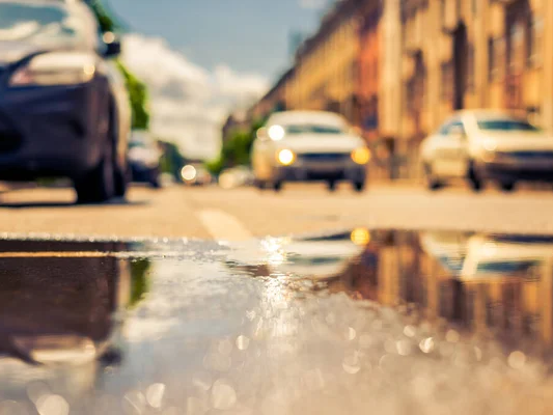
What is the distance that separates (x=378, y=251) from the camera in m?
5.85

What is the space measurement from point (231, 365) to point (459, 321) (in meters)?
1.03

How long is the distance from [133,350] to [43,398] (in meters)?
0.57

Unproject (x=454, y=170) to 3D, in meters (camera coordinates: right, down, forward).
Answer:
(3.72, -0.77, 20.40)

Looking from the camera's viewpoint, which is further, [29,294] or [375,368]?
[29,294]

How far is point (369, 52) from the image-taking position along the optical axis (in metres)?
62.6

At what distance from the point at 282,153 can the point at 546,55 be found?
46.3 ft

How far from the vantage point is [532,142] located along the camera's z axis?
1897 centimetres

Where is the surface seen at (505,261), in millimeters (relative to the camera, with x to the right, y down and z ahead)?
(1217, 289, 5195)

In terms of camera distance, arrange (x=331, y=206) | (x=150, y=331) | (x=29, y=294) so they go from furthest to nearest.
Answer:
(x=331, y=206) → (x=29, y=294) → (x=150, y=331)

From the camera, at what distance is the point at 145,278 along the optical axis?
4327mm

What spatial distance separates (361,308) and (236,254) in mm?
1948

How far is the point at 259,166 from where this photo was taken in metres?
19.7

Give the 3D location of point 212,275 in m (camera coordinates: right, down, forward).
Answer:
(-0.29, 0.31, 4.43)

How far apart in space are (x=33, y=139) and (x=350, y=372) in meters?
7.52

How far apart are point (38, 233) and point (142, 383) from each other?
15.5 ft

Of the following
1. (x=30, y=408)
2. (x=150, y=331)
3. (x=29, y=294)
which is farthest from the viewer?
(x=29, y=294)

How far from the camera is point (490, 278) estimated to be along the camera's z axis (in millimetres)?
4464

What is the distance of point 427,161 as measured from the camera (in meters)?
21.9

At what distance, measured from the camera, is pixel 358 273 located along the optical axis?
4.68 m

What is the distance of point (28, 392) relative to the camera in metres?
2.26

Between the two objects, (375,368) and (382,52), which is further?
(382,52)

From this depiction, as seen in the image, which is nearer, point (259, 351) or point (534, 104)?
point (259, 351)
